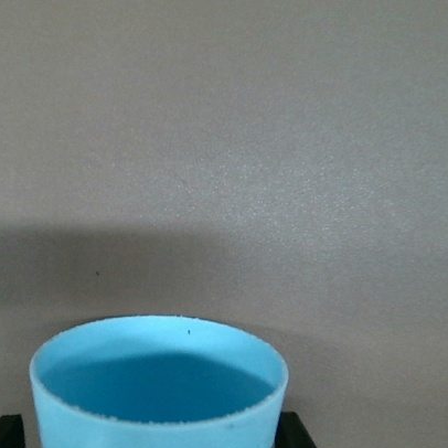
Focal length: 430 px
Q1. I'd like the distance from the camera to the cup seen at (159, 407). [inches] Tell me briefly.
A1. Estimated at 6.4 in.

